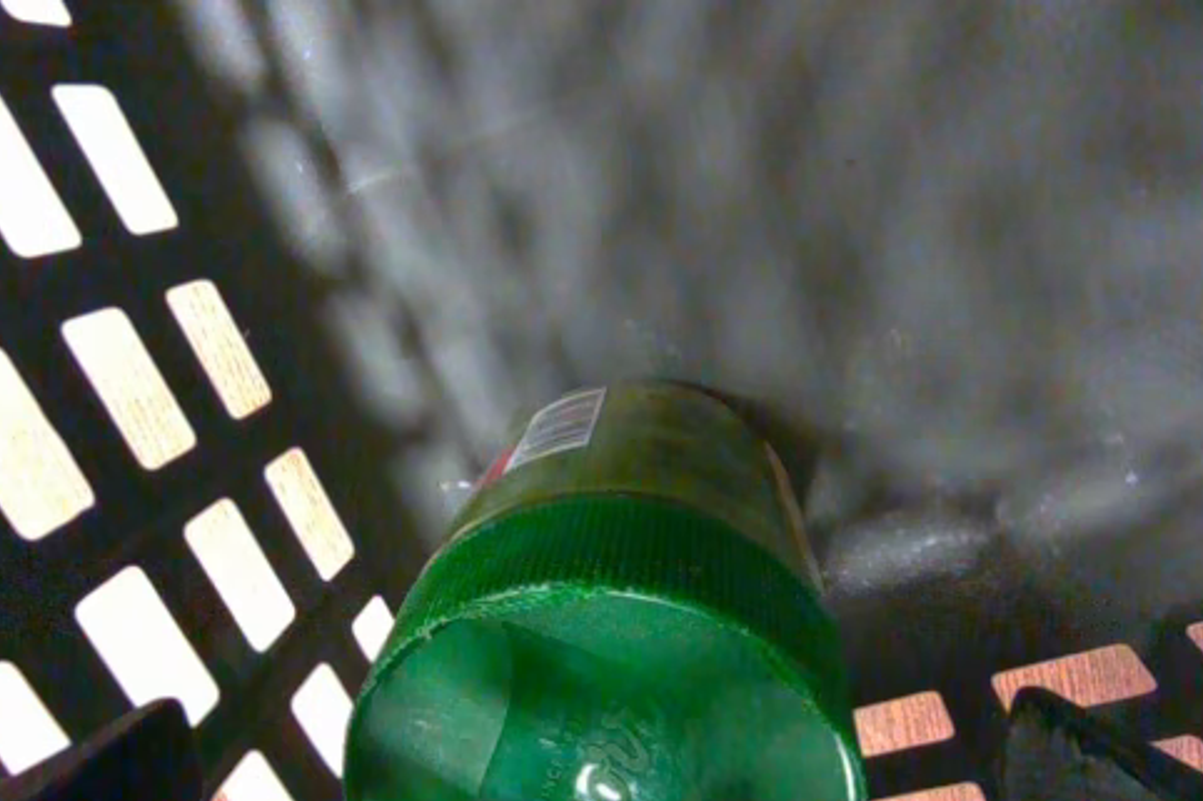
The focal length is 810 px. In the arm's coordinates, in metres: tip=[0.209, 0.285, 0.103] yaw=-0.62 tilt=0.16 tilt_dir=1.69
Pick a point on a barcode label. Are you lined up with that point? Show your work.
Barcode label: pixel (560, 432)
Going straight down, the gripper lands at: (598, 728)
Offset right in the picture ≈ -0.012 m
Offset up in the picture ≈ 0.021 m
Picture right, in the arm's axes = (cos(yaw), sin(yaw)) = (cos(-0.62), sin(-0.62)) = (0.814, -0.581)
Picture up, in the arm's axes = (-sin(yaw), cos(yaw)) = (0.581, 0.814)
Move = offset right × picture right + offset up × picture up = -0.012 × (0.814, -0.581) + 0.021 × (0.581, 0.814) = (0.002, 0.024) m
Target = tip + move = (0.209, 0.285) + (0.002, 0.024) = (0.211, 0.309) m
Length of the move = √(0.002² + 0.024²) = 0.024 m
Lined up (within 0.02 m)? 0.024 ≥ 0.02, so no
